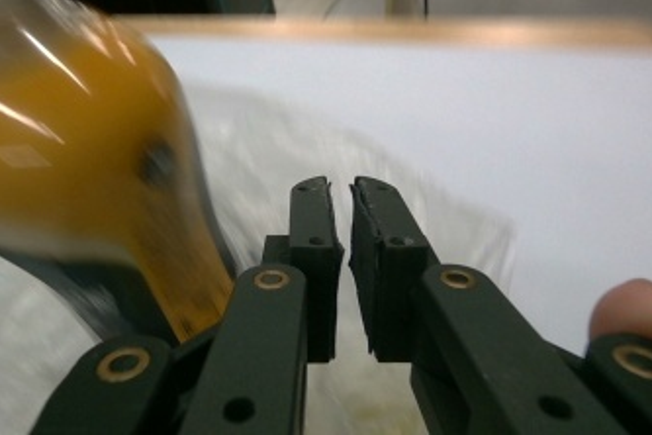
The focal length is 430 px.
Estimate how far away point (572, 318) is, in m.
0.171
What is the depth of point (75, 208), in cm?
8.7
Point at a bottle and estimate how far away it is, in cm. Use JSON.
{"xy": [53, 155], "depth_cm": 8.1}
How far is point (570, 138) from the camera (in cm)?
24.9
